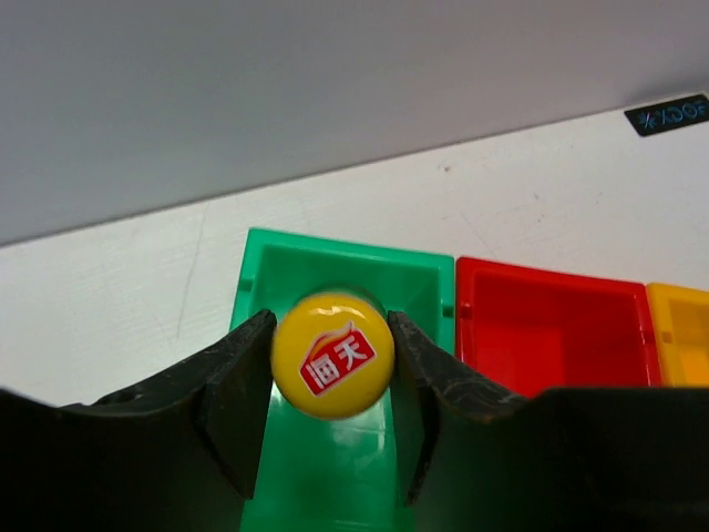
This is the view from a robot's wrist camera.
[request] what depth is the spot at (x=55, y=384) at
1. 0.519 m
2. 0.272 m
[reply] 2
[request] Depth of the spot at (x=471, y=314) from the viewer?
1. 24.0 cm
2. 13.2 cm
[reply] 1
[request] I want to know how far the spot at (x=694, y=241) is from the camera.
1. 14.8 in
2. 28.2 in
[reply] 1
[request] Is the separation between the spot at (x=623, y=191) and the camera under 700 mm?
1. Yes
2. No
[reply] 1
